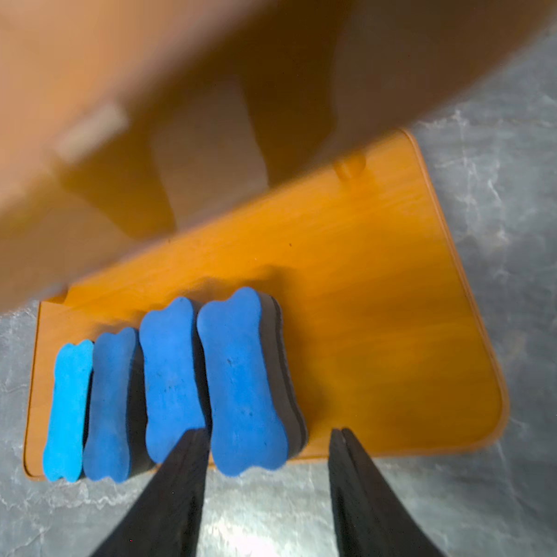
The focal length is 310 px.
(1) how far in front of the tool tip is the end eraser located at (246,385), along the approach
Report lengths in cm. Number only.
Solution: 2.9
